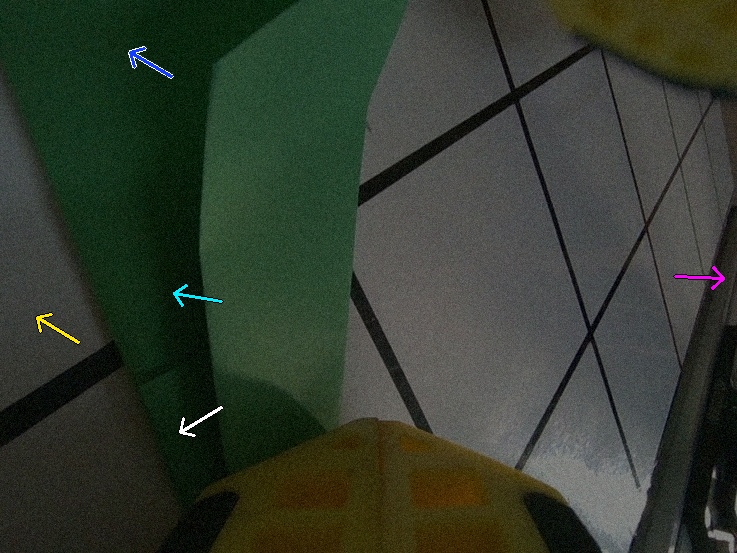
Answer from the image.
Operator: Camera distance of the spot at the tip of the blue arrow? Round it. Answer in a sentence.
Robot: That's 0.07 meters.
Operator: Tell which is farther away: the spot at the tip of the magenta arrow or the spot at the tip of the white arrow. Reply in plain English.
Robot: Farther: the spot at the tip of the magenta arrow
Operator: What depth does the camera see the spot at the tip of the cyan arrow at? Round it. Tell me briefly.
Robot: 0.07 meters.
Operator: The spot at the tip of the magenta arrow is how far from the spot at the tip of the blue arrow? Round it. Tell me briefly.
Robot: Around 0.47 meters.
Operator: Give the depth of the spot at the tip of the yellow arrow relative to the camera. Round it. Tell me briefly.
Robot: Roughly 0.06 meters.
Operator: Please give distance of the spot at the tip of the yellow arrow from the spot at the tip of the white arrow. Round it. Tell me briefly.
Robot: Straight line: 0.03 meters.
